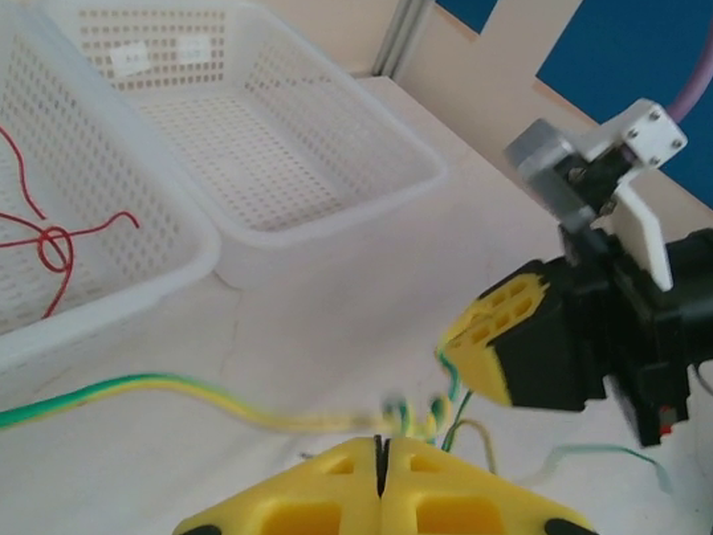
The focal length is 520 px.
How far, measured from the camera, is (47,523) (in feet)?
0.972

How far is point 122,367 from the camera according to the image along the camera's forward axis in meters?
0.374

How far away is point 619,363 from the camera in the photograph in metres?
0.222

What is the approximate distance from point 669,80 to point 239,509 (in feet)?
2.457

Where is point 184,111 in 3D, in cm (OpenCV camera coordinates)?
(-19.3, -17.5, 59.3)

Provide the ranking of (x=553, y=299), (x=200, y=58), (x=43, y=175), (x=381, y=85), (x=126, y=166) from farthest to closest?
1. (x=381, y=85)
2. (x=200, y=58)
3. (x=43, y=175)
4. (x=126, y=166)
5. (x=553, y=299)

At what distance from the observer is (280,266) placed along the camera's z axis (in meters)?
0.463

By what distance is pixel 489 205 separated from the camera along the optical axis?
0.705m

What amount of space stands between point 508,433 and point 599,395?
0.235 m

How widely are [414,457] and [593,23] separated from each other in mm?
754

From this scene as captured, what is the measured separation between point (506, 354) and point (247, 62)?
53.8 cm

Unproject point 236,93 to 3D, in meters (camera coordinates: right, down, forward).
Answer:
(-0.148, -0.215, 0.650)

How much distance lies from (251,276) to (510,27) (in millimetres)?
571

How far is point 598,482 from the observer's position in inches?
17.67

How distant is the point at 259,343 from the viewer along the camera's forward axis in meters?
0.427

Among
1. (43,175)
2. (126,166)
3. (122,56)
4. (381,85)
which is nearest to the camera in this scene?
(126,166)

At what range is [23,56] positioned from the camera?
436mm

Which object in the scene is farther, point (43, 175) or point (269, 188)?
point (269, 188)

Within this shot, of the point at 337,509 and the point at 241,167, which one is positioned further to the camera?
the point at 241,167

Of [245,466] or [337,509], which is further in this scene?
[245,466]

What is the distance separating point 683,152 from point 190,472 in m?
0.673

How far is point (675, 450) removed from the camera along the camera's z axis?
1.667ft

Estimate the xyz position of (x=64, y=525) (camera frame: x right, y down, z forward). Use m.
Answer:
(-0.167, 0.147, 0.299)
